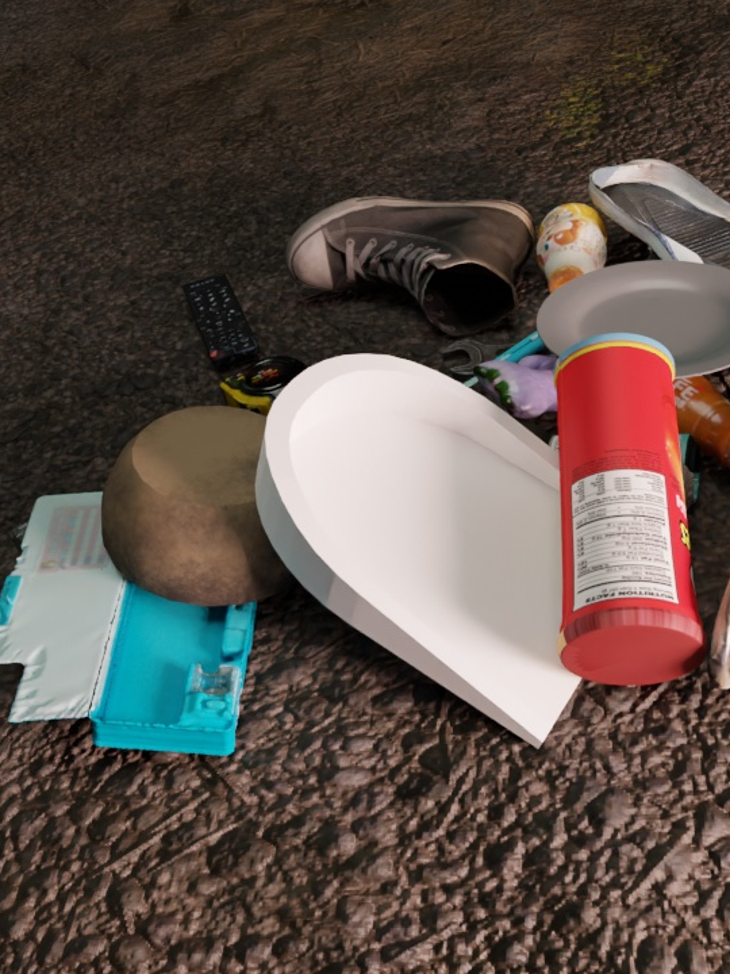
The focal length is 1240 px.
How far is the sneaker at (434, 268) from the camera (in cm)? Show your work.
Edges: (288, 246), (530, 252)
Physical size across the view ≈ 22.2 cm
Size in the image = √((530 - 288)² + (252 - 246)²) = 242 px
Distance = focal length × physical size / size in the image = 1240 × 22.2 / 242 = 113.8 cm
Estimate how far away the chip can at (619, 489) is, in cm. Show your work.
Edges: (626, 334), (632, 686)
Physical size across the view ≈ 22.3 cm
Size in the image = √((632 - 626)² + (686 - 334)²) = 352 px
Distance = focal length × physical size / size in the image = 1240 × 22.3 / 352 = 78.6 cm
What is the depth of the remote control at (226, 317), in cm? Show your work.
Edges: (204, 278), (239, 367)
Physical size across the view ≈ 9.2 cm
Size in the image = √((239 - 204)² + (367 - 278)²) = 96 px
Distance = focal length × physical size / size in the image = 1240 × 9.2 / 96 = 118.8 cm
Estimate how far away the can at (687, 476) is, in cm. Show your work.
Edges: (548, 439), (698, 500)
Physical size across the view ≈ 11.5 cm
Size in the image = √((698 - 548)² + (500 - 439)²) = 162 px
Distance = focal length × physical size / size in the image = 1240 × 11.5 / 162 = 88.0 cm
